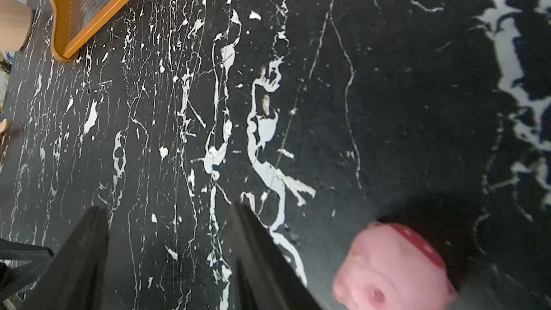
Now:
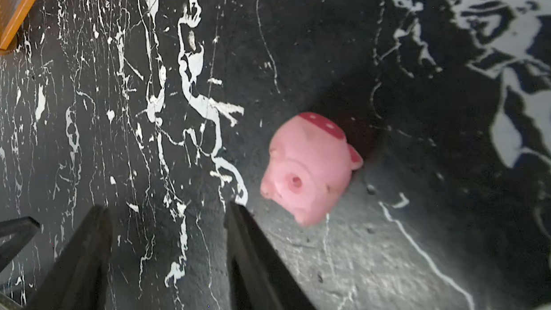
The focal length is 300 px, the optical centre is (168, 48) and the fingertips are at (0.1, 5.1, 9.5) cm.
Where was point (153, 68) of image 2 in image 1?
[218, 120]
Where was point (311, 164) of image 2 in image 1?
[401, 285]
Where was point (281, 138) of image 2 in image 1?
[367, 244]
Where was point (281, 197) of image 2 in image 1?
[357, 307]
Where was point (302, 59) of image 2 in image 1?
[393, 160]
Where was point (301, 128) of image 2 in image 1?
[394, 242]
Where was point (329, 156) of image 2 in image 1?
[424, 284]
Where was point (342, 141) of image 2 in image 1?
[441, 271]
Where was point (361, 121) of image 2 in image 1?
[456, 247]
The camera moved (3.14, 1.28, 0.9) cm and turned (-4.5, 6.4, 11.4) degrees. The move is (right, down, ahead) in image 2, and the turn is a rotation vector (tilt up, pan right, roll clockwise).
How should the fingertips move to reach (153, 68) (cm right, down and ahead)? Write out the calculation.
In image 1: (218, 120)
Lens distortion: small
With the camera's turn undone = (218, 120) rotated by (4.5, -6.4, -11.4) degrees = (194, 87)
Parallax in x = 194 - 153 = 41 px
Pixels from centre = 194 - 168 = 26 px
Depth = (focal length × move right - pixels from centre × move ahead) / parallax = (300 × 3.14 - 26 × 0.9) / 41 = (942 - 23.4) / 41 = 918.6 / 41 = 22.4 cm
Right of the camera = (x - centre x) × depth / focal length = (153 - 168) × 22.4 / 300 = -1.1 cm
Down from the camera = (y - centre y) × depth / focal length = (68 - 48) × 22.4 / 300 = 1.5 cm
Offset = (right, down, depth) - fingertips = (-1.1, 1.5, 22.4) - (0.1, 5.1, 9.5) = (-1.2, -3.6, 12.9) cm
Is that point where the fingertips would close? no
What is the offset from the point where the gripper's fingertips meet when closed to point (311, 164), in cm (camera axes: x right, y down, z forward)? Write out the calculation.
In image 1: (401, 285)
Lens distortion: small
With the camera's turn undone = (401, 285) rotated by (4.5, -6.4, -11.4) degrees = (376, 192)
Parallax in x = 376 - 311 = 65 px
Pixels from centre = 376 - 168 = 208 px
Depth = (focal length × move right - pixels from centre × move ahead) / parallax = (300 × 3.14 - 208 × 0.9) / 65 = (942 - 187.2) / 65 = 754.8 / 65 = 11.6 cm
Right of the camera ≈ 5.6 cm
Down from the camera ≈ 4.2 cm
Offset = (right, down, depth) - fingertips = (5.6, 4.2, 11.6) - (0.1, 5.1, 9.5) = (5.5, -0.9, 2.1) cm
Is that point where the fingertips would close? no
